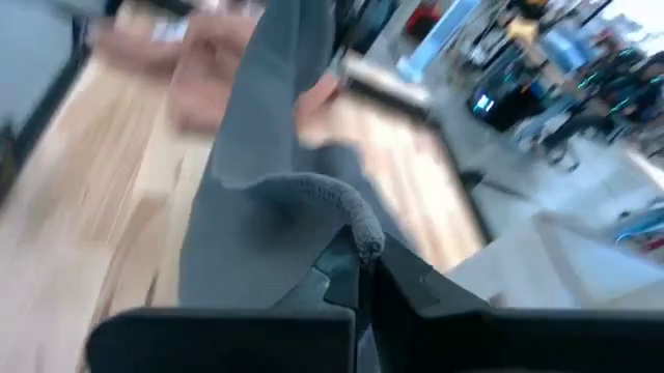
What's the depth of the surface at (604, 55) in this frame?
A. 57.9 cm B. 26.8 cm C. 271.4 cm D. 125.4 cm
C. 271.4 cm
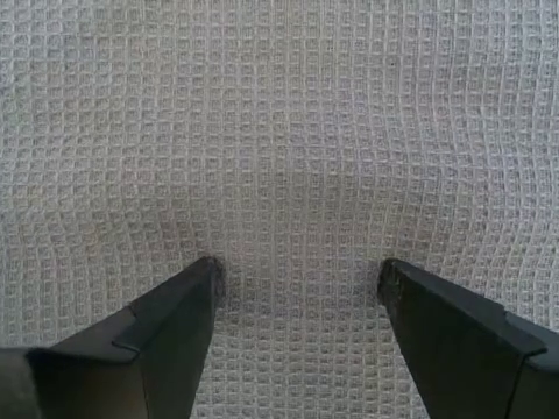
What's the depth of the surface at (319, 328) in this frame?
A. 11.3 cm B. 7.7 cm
A. 11.3 cm
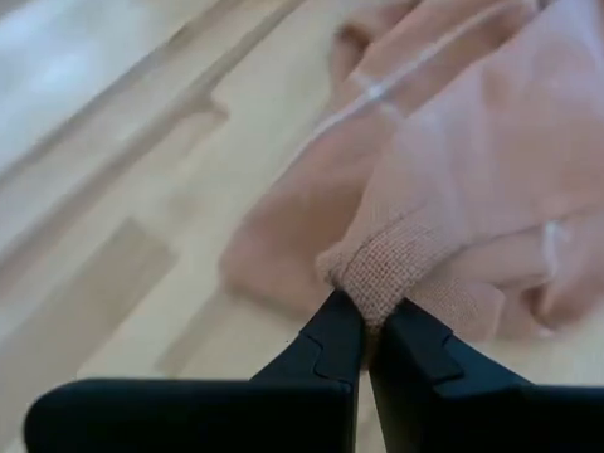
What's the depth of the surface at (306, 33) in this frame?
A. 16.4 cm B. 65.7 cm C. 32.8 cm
C. 32.8 cm
